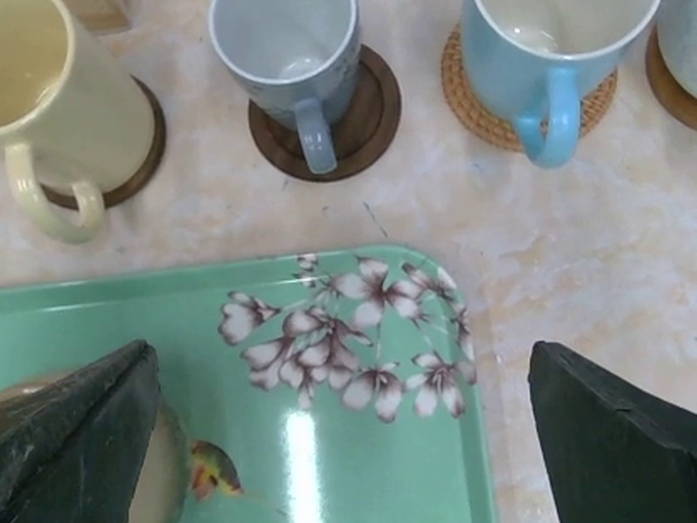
Prompt: What's the camera's distance to the spot at pixel (17, 44) (millimetres)?
Response: 344 millimeters

Prompt: Please tell me the depth of the spot at pixel (408, 263) as seen from the camera. Give it in millimetres.
Response: 356 millimeters

Prompt: Quick one: depth of the spot at pixel (572, 324) (millimetres)?
Response: 352 millimeters

Prompt: Which is at a greater distance from the camera, the spot at pixel (276, 331) or the spot at pixel (263, 92)?
Response: the spot at pixel (276, 331)

Prompt: If I drew a straight line from the spot at pixel (17, 44) to the spot at pixel (465, 406), how long would it be (millimetres)?
Response: 300 millimeters

